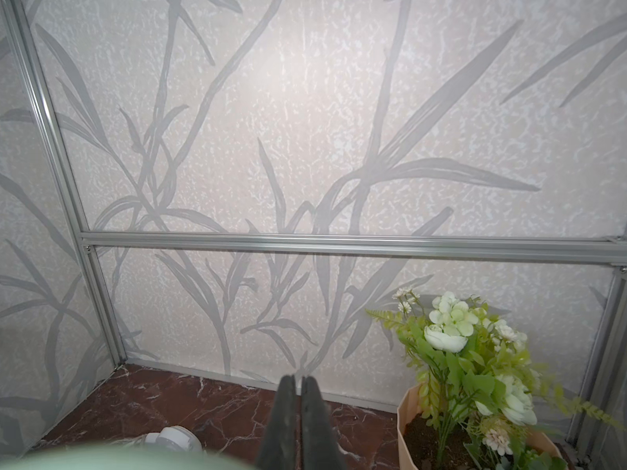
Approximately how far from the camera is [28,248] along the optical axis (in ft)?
1.99

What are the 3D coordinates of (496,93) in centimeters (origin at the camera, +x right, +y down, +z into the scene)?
(29.6, -21.7, 45.8)

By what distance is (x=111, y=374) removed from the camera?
747 millimetres

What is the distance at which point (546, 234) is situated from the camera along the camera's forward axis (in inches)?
19.61

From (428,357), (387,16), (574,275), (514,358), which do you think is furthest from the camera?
(574,275)

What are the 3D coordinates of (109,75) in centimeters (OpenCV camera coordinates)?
(-47.2, -34.4, 57.9)

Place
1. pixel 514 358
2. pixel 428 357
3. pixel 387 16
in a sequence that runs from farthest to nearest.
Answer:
pixel 387 16 → pixel 428 357 → pixel 514 358

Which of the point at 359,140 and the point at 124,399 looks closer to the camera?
the point at 359,140

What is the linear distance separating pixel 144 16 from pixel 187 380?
2.737ft

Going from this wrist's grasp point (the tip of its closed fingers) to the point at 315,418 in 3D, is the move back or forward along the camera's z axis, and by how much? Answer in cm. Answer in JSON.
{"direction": "back", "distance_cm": 2.2}

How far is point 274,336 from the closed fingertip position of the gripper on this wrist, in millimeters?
639

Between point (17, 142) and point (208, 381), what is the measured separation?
736 millimetres

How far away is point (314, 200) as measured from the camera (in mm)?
571

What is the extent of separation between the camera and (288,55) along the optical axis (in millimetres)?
499

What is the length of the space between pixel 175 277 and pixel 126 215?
20.3 cm

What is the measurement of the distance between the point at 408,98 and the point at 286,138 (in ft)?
0.77

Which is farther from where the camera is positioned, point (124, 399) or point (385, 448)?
point (124, 399)

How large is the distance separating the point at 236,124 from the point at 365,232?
1.141 feet

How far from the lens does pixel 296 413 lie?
0.07 metres

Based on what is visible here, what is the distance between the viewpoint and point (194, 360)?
77.6 cm

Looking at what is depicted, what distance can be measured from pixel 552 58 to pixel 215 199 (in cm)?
64.8

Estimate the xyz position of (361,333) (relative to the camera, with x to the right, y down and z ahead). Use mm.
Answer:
(110, 221, 639)

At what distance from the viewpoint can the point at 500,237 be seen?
51.1cm

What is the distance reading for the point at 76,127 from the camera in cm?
63.5

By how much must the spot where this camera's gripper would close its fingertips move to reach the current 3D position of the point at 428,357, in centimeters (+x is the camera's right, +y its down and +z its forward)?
(17.1, 11.5, 29.9)

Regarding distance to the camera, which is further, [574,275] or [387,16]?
[574,275]

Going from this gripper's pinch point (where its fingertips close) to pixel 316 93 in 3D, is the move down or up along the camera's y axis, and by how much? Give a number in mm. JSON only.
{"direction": "up", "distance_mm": 303}
